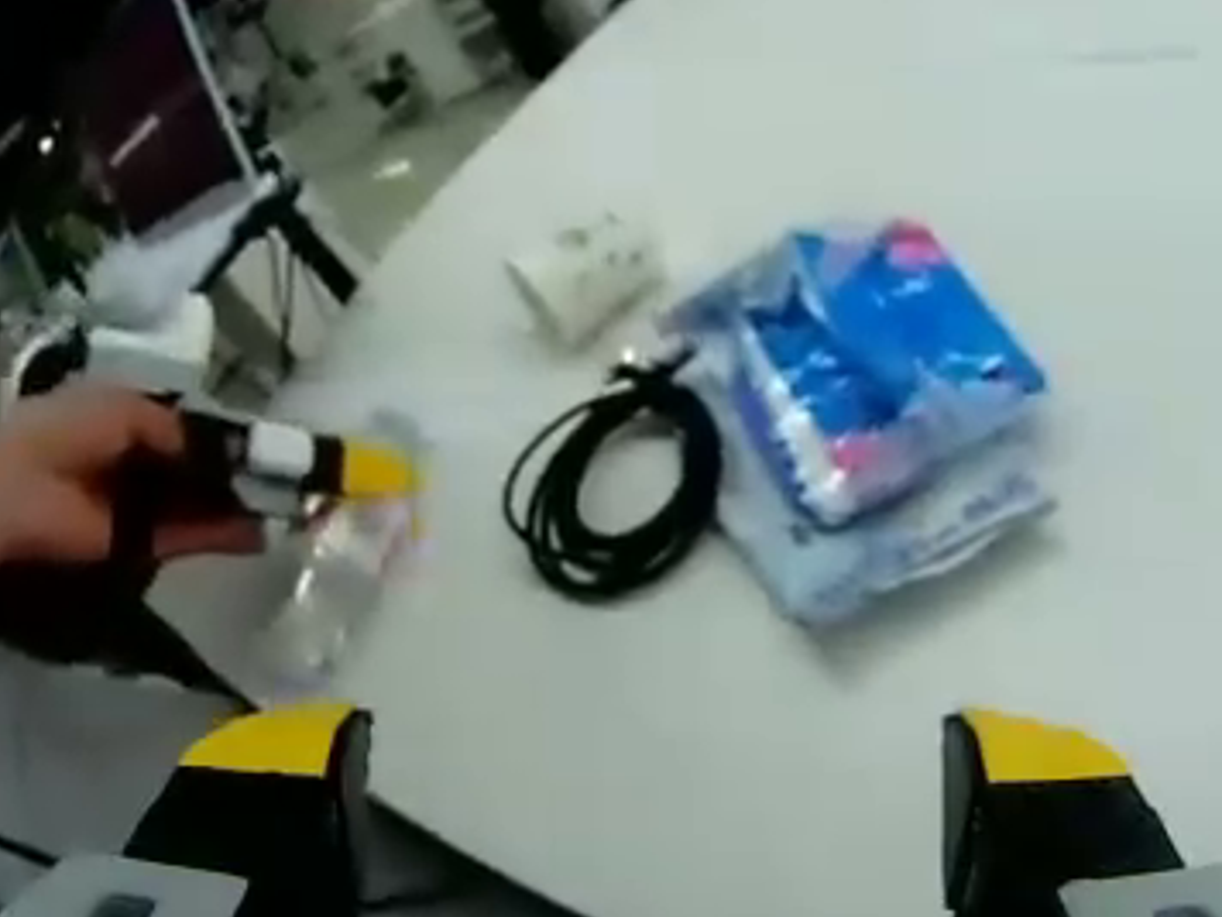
From the camera's view, to catch the bottle at pixel (331, 564) before it topples sideways into the cup, put the support on its right or left side?
Answer: right
To make the blue packet at pixel (880, 393) as far from the camera as the bottle at pixel (331, 564), which way would the blue packet at pixel (880, 393) need to move, away from the camera or toward the camera?
Answer: away from the camera
Between the cup and the bottle at pixel (331, 564), which has the larger pixel column number, counting from the image's left edge: the bottle at pixel (331, 564) or the cup?
Answer: the cup
If the cup and the blue packet at pixel (880, 393) were lined up directly in front of the lens without changing how far each is from it, which would be at least partly hidden, the blue packet at pixel (880, 393) or the cup?
Answer: the cup
Which half, top or bottom, does the blue packet at pixel (880, 393) occupy after the frame is given a three-quarter turn anticlockwise?
Answer: bottom
